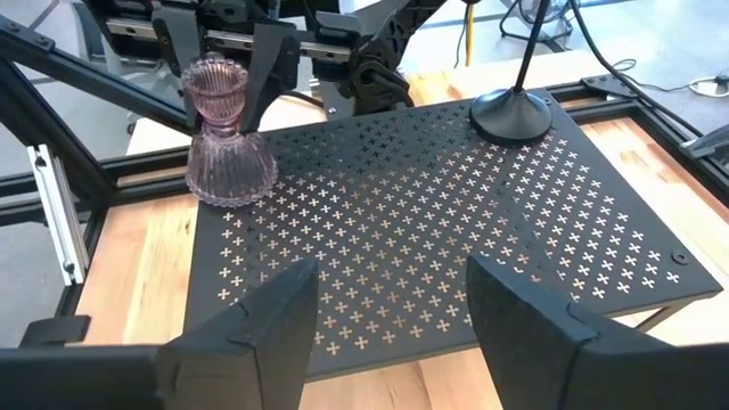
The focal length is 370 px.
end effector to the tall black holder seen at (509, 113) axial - 8.5 inches.
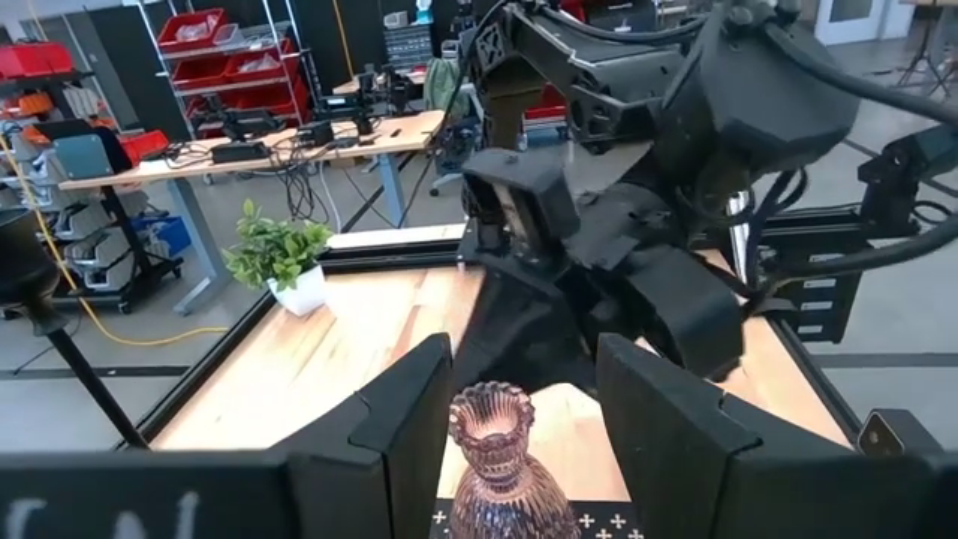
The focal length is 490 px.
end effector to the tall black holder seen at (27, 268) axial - 2.5 inches.
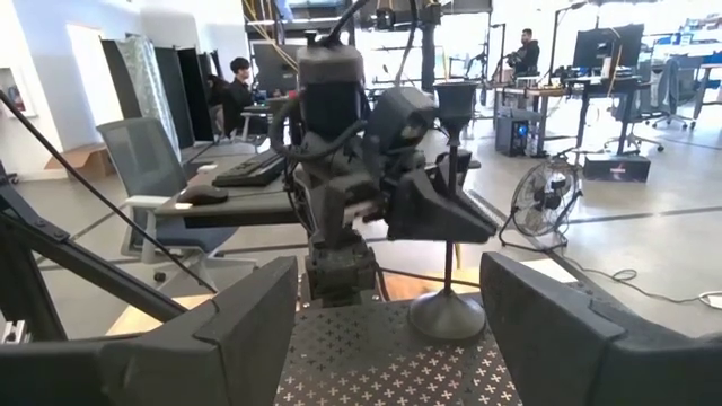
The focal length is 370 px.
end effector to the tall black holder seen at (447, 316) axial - 6.5 inches.
